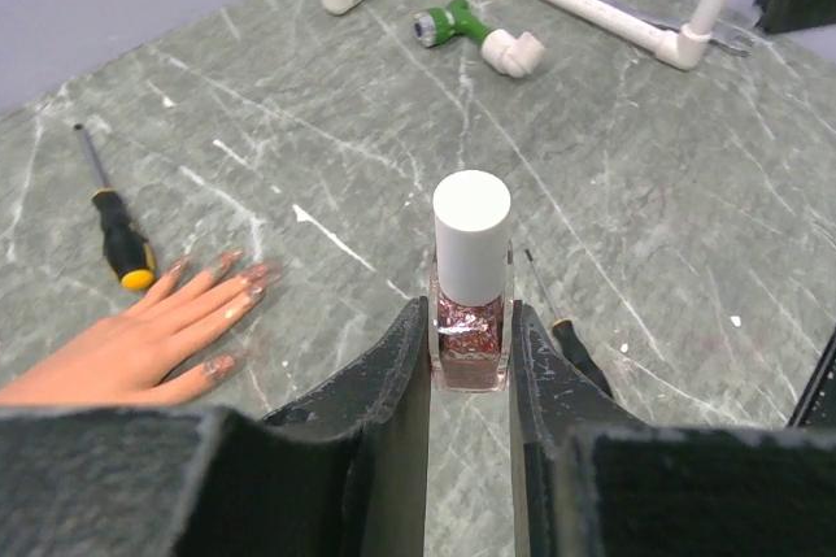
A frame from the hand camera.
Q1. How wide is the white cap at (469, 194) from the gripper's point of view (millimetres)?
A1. 15 millimetres

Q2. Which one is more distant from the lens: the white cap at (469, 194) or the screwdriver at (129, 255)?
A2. the screwdriver

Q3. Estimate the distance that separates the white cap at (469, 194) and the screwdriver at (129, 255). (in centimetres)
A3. 41.4 centimetres

